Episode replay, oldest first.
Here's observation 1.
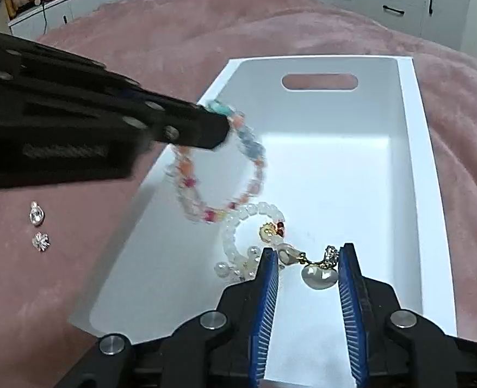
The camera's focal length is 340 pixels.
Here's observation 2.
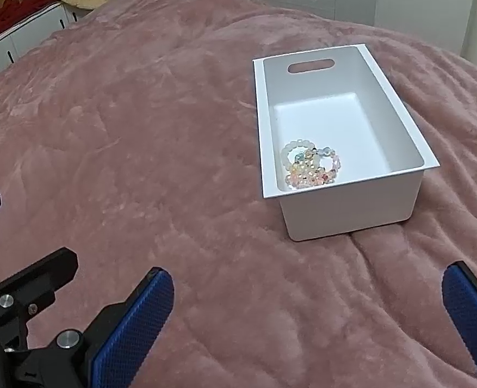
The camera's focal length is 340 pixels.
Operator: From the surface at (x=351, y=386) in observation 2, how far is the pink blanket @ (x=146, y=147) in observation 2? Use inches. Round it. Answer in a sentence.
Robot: The actual distance between the surface at (x=351, y=386) in observation 2 and the pink blanket @ (x=146, y=147) in observation 2 is close to 18 inches.
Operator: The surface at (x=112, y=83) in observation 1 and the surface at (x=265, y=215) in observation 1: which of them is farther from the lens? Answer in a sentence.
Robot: Comparing the surface at (x=112, y=83) in observation 1 with the surface at (x=265, y=215) in observation 1, the object at greater depth is the surface at (x=265, y=215) in observation 1.
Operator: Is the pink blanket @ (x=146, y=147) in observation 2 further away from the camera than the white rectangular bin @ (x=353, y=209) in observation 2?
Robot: yes
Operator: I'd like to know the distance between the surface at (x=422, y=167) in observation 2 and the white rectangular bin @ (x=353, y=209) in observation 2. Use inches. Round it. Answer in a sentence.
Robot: The distance of the surface at (x=422, y=167) in observation 2 from the white rectangular bin @ (x=353, y=209) in observation 2 is about 3 inches.
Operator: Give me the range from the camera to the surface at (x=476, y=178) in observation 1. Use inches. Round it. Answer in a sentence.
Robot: The camera depth at the surface at (x=476, y=178) in observation 1 is 10 inches.
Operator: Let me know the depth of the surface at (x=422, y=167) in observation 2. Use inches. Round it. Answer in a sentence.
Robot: The camera sees the surface at (x=422, y=167) in observation 2 at a depth of 12 inches.
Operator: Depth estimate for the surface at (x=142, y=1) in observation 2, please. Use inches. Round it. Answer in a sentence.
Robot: Along the camera's viewing axis, the surface at (x=142, y=1) in observation 2 is 42 inches out.
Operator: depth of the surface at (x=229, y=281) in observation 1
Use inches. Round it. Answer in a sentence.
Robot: The camera sees the surface at (x=229, y=281) in observation 1 at a depth of 10 inches.
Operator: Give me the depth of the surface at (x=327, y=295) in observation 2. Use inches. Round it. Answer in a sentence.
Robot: The distance between the lens and the surface at (x=327, y=295) in observation 2 is 13 inches.
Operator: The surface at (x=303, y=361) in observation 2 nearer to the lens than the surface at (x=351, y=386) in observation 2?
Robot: no
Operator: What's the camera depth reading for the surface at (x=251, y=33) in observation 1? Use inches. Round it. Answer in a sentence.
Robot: The camera sees the surface at (x=251, y=33) in observation 1 at a depth of 22 inches.
